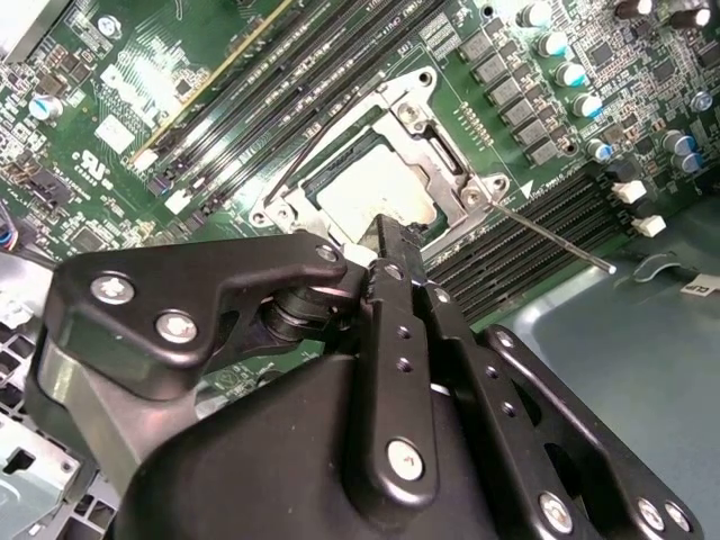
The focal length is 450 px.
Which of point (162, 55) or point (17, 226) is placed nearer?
point (162, 55)

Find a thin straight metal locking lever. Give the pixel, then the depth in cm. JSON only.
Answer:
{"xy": [550, 236], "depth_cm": 20.3}

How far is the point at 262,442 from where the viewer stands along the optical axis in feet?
0.213

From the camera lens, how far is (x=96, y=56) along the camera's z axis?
6.91 inches

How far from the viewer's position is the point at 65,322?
0.068 metres

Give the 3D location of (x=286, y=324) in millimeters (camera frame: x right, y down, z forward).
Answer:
(-19, 15, 116)

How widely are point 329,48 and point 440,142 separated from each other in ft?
0.189

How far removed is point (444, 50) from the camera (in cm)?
17.2

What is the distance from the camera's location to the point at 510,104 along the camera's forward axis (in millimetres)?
179

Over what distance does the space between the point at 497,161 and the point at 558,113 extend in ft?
0.099

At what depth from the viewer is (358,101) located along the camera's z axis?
0.181 m

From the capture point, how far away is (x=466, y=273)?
8.47 inches

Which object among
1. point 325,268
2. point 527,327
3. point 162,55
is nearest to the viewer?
point 325,268

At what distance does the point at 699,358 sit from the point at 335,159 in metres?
0.155

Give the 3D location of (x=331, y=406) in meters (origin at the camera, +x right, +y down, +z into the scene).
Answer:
(-0.005, 0.024, 0.077)

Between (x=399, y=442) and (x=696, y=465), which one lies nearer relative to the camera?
(x=399, y=442)

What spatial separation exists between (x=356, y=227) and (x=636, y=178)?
124mm

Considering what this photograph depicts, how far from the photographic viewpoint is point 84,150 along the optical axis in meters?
0.193
